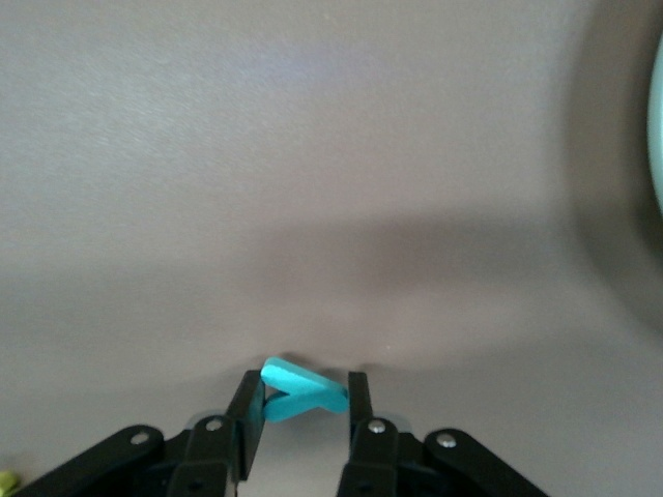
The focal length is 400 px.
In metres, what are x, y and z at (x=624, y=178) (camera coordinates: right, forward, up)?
(0.110, 0.150, 0.027)

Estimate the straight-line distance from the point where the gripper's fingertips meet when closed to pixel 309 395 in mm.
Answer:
16

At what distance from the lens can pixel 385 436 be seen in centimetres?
11.3

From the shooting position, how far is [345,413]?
170 mm

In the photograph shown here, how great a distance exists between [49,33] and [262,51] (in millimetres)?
78

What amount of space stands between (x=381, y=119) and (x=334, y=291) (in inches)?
2.70

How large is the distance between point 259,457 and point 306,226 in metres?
0.104

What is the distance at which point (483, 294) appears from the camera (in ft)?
0.526

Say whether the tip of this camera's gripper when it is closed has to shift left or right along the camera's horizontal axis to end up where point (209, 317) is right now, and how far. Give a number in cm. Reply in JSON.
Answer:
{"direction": "left", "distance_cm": 4.0}

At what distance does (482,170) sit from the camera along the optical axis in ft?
0.498

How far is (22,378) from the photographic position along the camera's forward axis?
17.0cm

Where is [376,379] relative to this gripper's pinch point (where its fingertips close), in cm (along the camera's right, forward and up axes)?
(2.9, 0.3, 0.6)

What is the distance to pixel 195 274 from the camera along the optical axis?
6.33 inches

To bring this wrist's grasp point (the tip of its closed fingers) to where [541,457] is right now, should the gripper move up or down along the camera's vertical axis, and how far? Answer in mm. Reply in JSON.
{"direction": "down", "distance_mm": 30}

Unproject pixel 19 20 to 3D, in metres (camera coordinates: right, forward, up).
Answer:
(-0.114, 0.145, 0.084)

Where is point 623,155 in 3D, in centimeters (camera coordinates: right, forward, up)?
(10.8, 14.9, 3.5)

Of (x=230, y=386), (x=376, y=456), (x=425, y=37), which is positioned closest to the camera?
(x=376, y=456)

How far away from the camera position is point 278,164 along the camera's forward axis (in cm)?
15.3

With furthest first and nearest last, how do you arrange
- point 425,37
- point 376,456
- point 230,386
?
1. point 230,386
2. point 425,37
3. point 376,456

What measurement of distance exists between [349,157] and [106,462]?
0.396ft

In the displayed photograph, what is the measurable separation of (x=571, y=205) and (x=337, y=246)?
0.091 m

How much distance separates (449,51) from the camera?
14.5 centimetres

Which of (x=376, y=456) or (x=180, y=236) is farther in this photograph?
(x=180, y=236)

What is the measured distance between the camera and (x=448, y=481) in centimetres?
10.0

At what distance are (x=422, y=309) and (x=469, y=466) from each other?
7.0cm
